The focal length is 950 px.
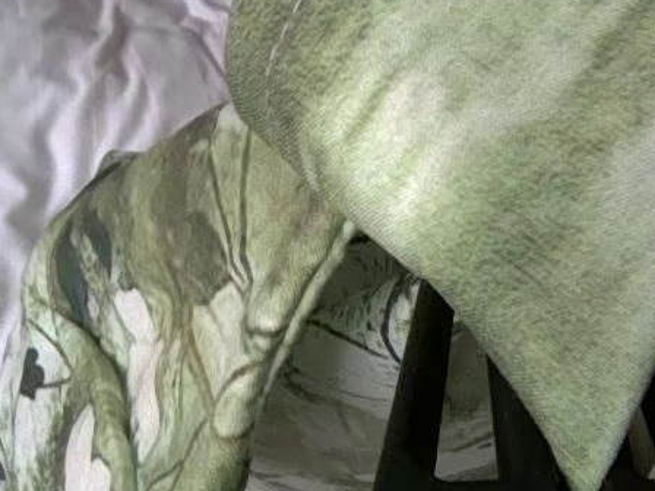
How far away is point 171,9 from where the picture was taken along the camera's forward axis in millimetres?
718

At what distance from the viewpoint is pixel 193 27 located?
716mm

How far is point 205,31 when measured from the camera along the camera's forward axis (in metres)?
0.718

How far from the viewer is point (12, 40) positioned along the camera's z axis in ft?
2.205

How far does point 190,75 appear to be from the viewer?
0.698 meters
